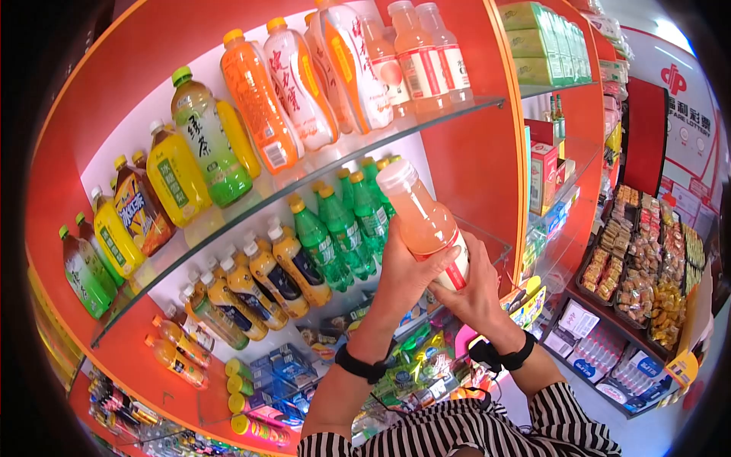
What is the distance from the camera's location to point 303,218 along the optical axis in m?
0.45

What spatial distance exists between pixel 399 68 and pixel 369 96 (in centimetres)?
10.8

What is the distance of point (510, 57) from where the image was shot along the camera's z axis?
0.852 feet

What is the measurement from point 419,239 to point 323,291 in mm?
332

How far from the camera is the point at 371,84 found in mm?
254

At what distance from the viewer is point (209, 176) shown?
0.23m

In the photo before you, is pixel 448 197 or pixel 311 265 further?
pixel 448 197

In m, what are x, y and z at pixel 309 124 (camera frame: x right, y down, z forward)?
(-0.101, -0.151, 0.286)

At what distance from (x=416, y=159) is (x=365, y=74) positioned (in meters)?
0.37

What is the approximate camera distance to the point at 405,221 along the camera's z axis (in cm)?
25.1

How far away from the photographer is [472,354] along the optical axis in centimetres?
32.0

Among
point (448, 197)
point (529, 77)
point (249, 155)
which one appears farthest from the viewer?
point (448, 197)

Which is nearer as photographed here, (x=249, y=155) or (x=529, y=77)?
(x=249, y=155)

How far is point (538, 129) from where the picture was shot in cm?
48.9

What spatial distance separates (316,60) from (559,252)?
4.954ft

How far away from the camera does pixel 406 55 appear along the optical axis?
0.27m

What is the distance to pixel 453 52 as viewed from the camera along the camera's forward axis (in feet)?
0.95

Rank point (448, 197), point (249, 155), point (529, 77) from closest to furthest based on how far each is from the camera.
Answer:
1. point (249, 155)
2. point (529, 77)
3. point (448, 197)

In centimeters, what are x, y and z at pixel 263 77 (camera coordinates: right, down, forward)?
(-15.5, -20.3, 22.4)

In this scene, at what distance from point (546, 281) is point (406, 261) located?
153.0cm

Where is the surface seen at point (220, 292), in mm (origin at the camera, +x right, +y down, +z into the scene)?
(-350, 127, 406)

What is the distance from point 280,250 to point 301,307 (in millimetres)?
161
